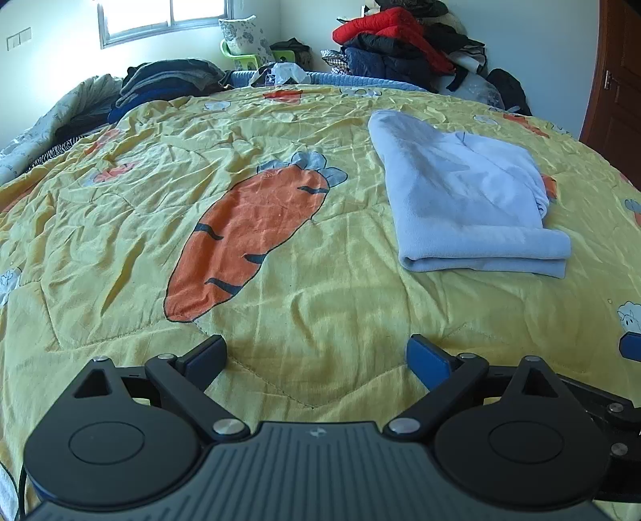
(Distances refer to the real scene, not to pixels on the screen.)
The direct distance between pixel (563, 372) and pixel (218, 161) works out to 0.370 m.
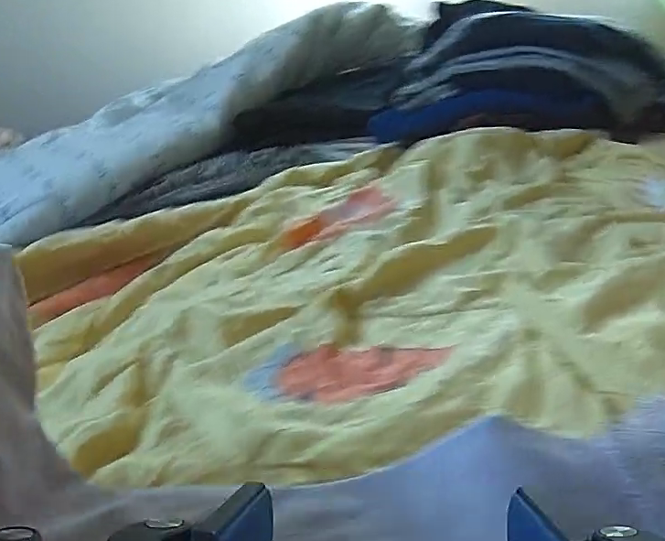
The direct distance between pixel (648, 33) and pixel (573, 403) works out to 2.116 m.
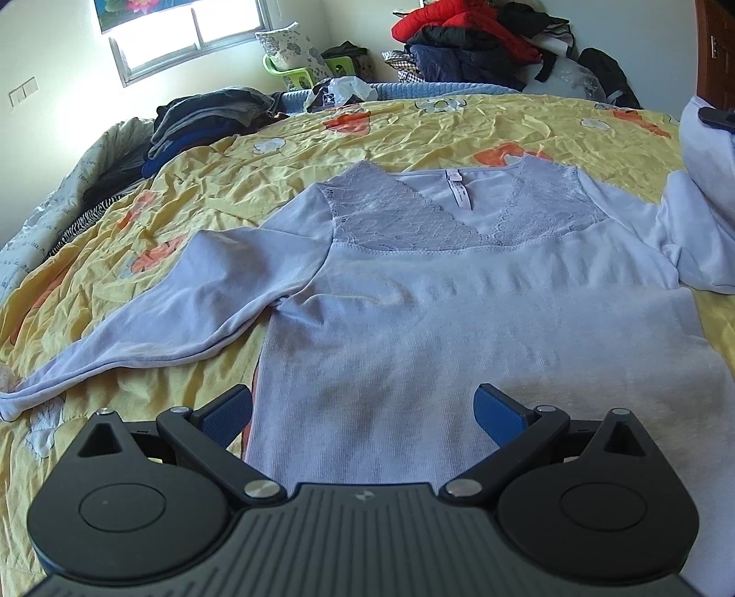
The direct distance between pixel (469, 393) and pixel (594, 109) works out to 0.683 m.
